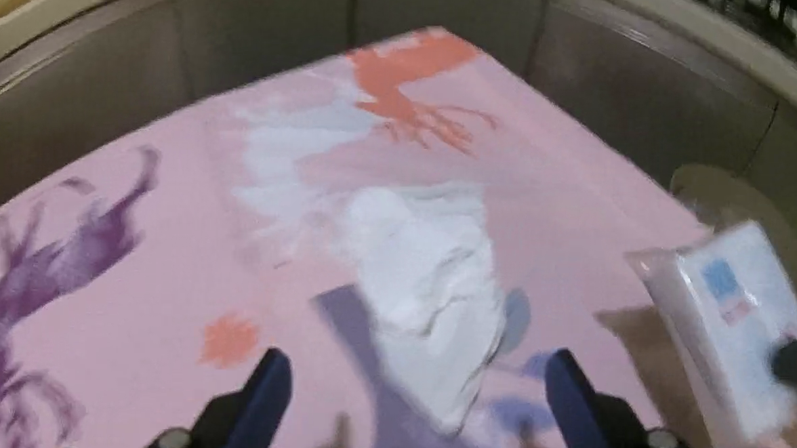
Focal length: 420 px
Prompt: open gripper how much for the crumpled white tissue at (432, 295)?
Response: ~6.8 cm

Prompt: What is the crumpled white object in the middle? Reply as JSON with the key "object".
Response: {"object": "tissue"}

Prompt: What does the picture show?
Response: A crumpled white tissue lies on a patterned cloth in front of two dark gripper fingers, with a white plastic packet at the right.

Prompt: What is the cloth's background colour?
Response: Light pink

